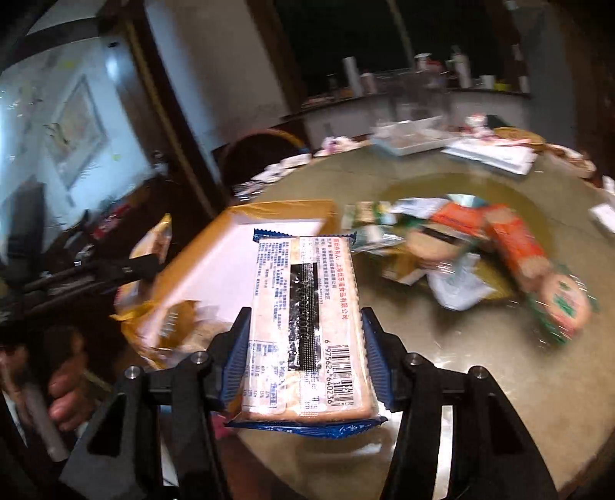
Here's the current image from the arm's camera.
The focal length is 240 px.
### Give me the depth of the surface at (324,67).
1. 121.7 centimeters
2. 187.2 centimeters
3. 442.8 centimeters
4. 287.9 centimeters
1

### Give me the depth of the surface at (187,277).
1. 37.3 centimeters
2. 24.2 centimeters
1

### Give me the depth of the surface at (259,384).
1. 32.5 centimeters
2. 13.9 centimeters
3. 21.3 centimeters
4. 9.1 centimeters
4

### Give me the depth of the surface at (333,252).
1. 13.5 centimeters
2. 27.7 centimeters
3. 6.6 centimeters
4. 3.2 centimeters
1

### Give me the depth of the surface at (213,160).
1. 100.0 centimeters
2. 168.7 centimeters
2

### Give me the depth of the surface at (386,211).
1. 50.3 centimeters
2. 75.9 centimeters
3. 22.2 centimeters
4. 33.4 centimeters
4

